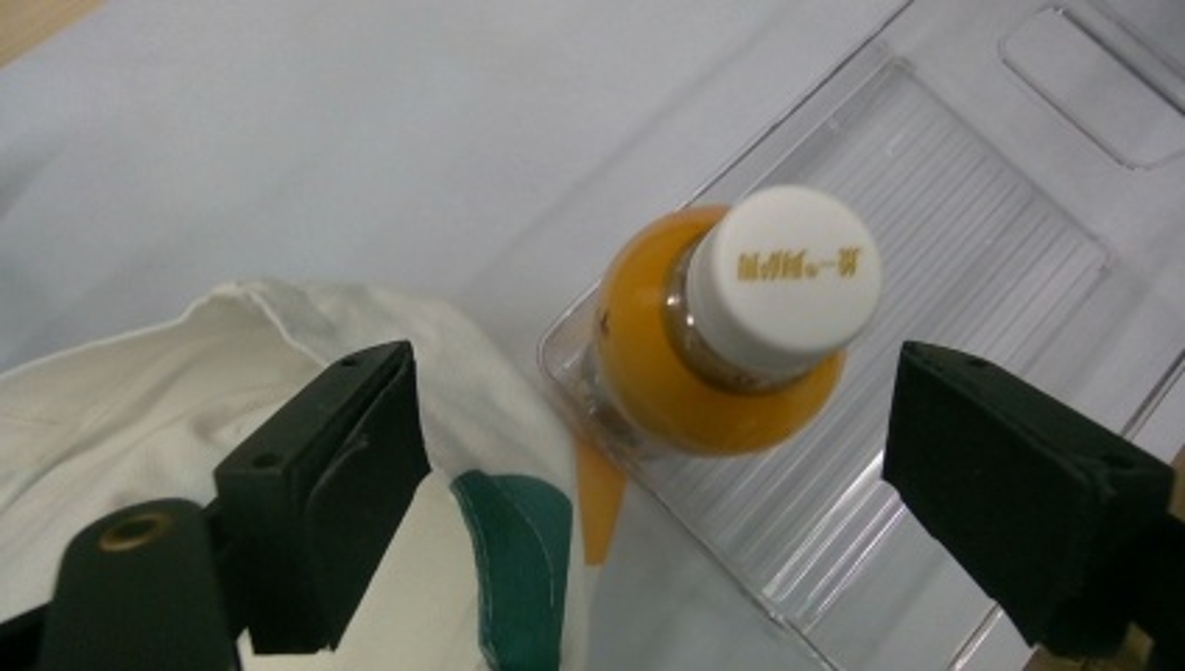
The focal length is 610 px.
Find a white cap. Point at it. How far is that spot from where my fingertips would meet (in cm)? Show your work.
Where the fingertips would meet: pixel (644, 376), depth ≈ 11.4 cm
White cap: pixel (783, 272), depth ≈ 9.7 cm
Forward = object depth − fingertip depth = 9.7 − 11.4 = -1.7 cm
Right of the fingertips ≈ 2.1 cm
Down from the fingertips ≈ -1.8 cm
Distance = √(forward² + right² + down²) = √((-1.7)² + 2.1² + (-1.8)²) = 3.2 cm
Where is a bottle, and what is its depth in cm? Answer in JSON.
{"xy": [742, 286], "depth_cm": 9.6}
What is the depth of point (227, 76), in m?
0.28
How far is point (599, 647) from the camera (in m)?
0.24
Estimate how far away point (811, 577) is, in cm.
25.2
